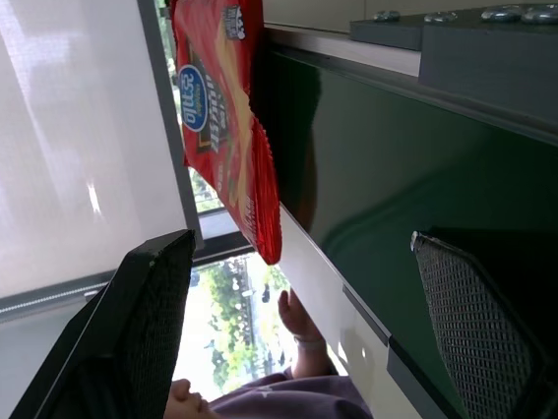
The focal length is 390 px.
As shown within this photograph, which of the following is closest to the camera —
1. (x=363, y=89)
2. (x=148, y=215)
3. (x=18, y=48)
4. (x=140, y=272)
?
(x=140, y=272)

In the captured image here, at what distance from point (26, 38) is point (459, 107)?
89.5 cm

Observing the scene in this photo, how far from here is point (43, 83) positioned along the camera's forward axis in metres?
0.773

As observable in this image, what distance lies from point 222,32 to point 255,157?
6.6 cm

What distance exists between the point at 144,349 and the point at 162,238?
0.031m

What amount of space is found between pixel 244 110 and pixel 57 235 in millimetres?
875

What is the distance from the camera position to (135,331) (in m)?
0.063

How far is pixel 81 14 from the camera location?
0.745 m

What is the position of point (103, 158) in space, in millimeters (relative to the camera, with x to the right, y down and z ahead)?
(-397, -115, 864)

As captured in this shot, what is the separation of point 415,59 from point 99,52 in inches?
33.04

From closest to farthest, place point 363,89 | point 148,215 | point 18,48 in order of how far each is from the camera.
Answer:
point 363,89 → point 18,48 → point 148,215

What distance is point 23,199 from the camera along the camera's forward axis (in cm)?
84.5

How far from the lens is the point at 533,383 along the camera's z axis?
0.190ft

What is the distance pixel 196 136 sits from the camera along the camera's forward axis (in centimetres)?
29.2

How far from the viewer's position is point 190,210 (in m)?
0.937

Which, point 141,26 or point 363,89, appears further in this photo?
point 141,26

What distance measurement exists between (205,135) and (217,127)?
1.30 inches

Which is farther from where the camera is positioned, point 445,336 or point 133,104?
point 133,104

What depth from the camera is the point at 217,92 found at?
8.94 inches

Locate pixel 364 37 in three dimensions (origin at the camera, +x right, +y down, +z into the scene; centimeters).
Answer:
(2.7, -5.5, 12.4)

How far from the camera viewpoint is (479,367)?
70 mm

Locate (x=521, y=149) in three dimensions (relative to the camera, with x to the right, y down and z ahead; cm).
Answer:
(4.8, -1.2, 7.8)

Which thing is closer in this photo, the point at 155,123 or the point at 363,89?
the point at 363,89
